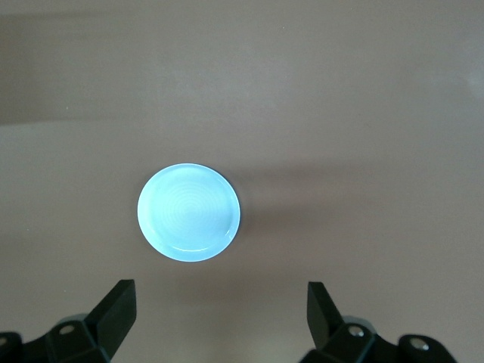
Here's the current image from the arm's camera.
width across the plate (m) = 0.188
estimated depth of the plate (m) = 0.541
